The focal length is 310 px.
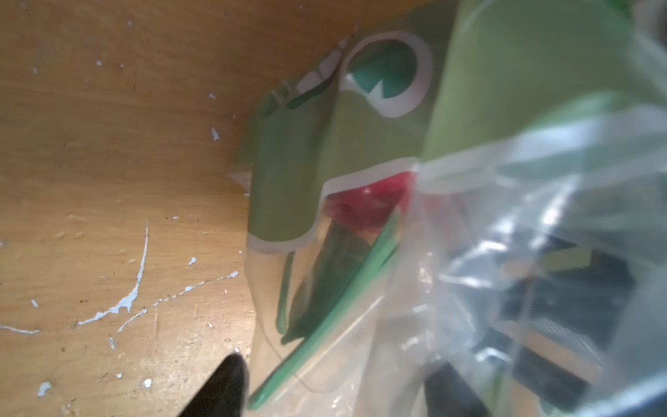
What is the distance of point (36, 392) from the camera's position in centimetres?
15.7

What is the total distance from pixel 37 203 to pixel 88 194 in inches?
0.83

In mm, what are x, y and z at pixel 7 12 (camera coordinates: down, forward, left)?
(-87, 139, 154)

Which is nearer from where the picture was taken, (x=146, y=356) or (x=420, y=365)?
(x=420, y=365)

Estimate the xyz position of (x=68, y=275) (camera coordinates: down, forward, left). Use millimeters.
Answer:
(32, 158, 137)

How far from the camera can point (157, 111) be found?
16.7 cm

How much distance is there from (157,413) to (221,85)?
184mm

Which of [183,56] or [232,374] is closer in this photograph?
[232,374]

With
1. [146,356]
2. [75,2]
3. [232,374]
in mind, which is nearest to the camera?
[232,374]

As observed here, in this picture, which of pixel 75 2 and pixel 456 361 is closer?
pixel 456 361

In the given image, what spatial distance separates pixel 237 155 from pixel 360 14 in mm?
129

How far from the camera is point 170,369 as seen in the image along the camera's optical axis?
18.3 centimetres

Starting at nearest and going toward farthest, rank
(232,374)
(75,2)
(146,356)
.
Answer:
(232,374)
(75,2)
(146,356)

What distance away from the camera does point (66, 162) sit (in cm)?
15.3

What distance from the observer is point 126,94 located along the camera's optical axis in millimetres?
161

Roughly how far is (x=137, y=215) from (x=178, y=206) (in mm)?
21

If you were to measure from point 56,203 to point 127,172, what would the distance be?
0.035 m

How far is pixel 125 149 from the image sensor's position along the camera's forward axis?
0.163 meters

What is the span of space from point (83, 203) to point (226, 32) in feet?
0.390

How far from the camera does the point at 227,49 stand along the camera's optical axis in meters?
0.180

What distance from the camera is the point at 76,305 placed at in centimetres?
16.1

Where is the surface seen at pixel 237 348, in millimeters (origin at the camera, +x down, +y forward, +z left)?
(83, 198, 61)

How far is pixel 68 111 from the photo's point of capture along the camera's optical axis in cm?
15.1
